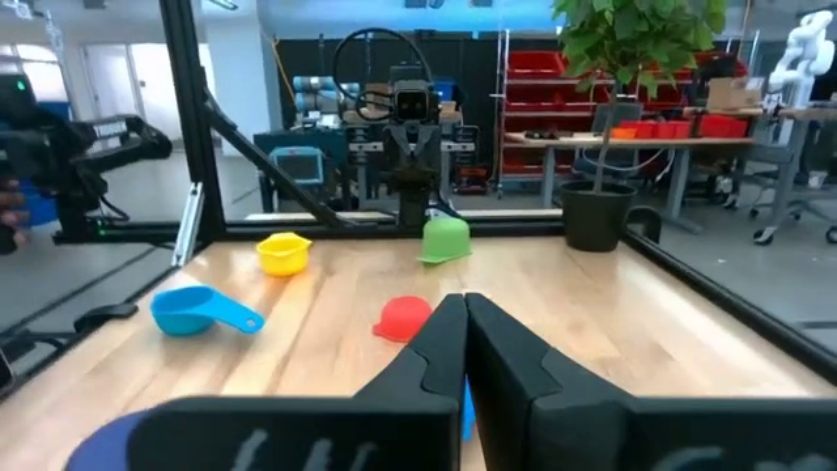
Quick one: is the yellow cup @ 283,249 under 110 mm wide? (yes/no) yes
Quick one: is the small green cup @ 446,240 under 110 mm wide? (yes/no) yes
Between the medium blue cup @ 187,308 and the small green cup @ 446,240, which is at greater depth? the small green cup
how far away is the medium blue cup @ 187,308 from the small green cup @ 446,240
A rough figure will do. 359 mm
